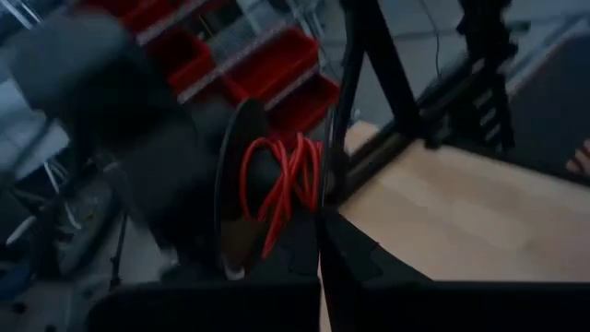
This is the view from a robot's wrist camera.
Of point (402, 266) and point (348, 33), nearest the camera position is point (402, 266).
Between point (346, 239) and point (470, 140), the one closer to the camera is point (346, 239).
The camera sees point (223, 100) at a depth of 173.0 centimetres.
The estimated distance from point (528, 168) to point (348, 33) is 31.1 centimetres.
